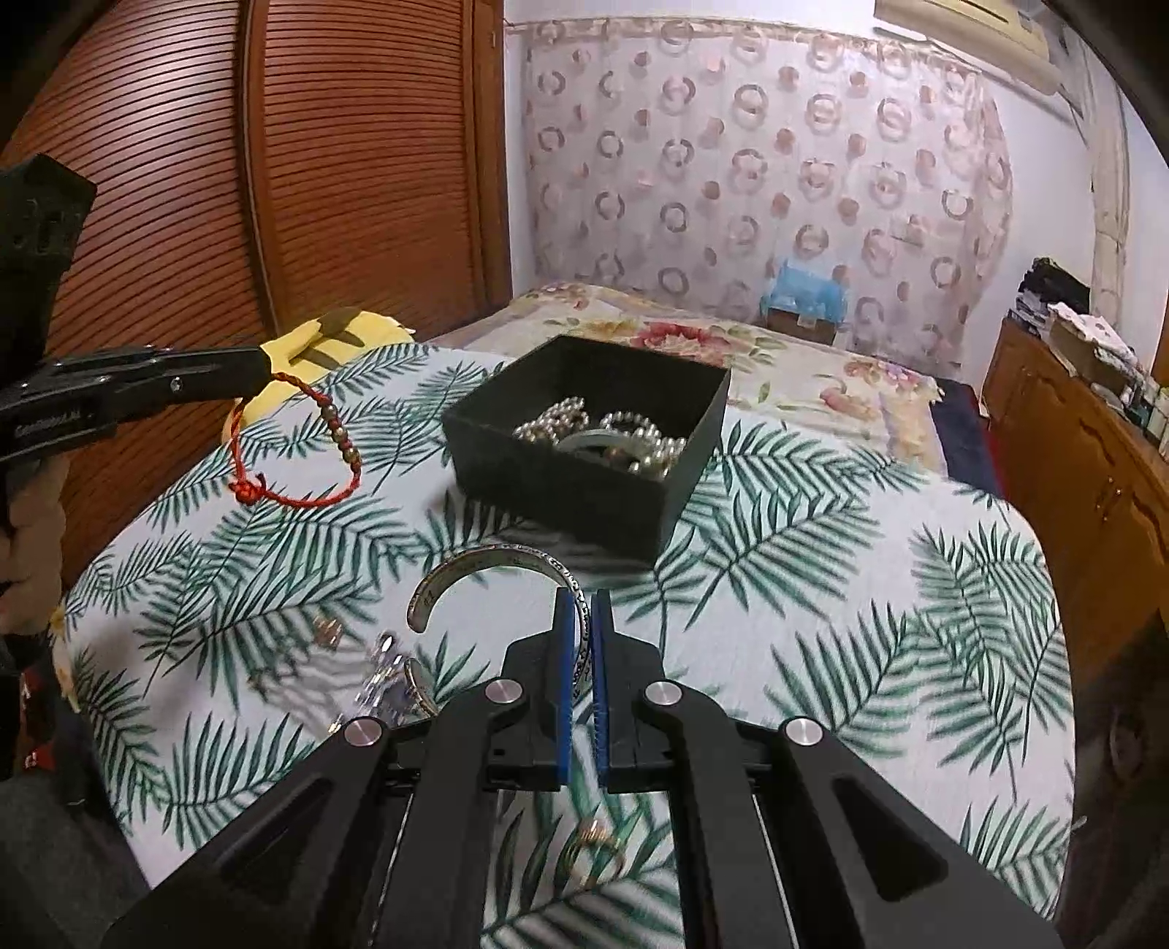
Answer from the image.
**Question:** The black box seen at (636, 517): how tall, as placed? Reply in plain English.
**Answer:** It stands 5.6 centimeters high.

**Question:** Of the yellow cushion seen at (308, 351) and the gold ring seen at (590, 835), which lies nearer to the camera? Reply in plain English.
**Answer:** The gold ring, it seems.

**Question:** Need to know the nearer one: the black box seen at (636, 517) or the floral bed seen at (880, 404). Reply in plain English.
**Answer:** Pretty sure it's the black box.

